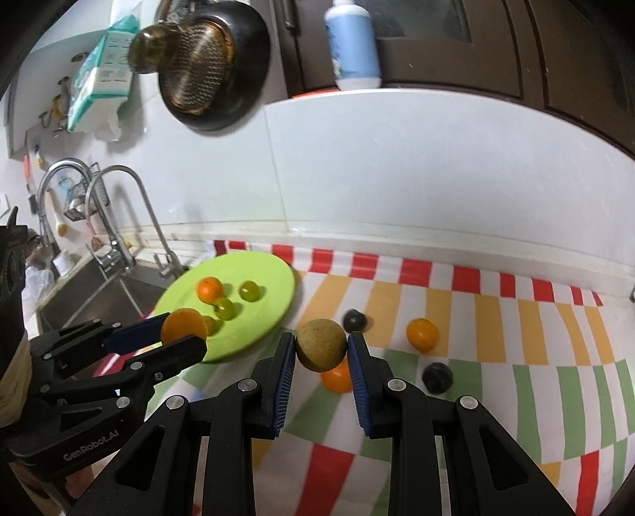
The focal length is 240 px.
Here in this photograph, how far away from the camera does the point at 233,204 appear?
1.308 feet

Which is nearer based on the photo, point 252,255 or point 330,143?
point 330,143

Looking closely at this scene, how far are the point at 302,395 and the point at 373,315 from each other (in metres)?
0.125

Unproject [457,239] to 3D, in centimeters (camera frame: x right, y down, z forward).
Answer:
(18.8, -4.7, 29.6)

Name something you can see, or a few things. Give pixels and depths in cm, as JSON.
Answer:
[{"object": "round yellow-brown fruit", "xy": [322, 344], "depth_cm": 11.2}]

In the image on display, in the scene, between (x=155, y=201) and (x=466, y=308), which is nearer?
(x=466, y=308)

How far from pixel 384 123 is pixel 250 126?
0.189m

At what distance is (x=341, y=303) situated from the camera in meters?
0.304

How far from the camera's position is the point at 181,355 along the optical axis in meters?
0.121

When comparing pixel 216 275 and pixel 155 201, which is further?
pixel 155 201

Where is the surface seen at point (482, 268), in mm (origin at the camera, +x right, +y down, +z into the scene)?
(227, -7, 291)

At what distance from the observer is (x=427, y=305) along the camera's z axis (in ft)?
0.914

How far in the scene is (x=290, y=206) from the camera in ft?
1.194

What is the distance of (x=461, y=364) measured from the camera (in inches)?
8.11

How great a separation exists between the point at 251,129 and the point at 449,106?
26.7cm

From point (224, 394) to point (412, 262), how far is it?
30.4 centimetres

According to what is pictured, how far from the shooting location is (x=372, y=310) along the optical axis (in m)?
0.287

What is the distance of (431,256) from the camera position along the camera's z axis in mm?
313
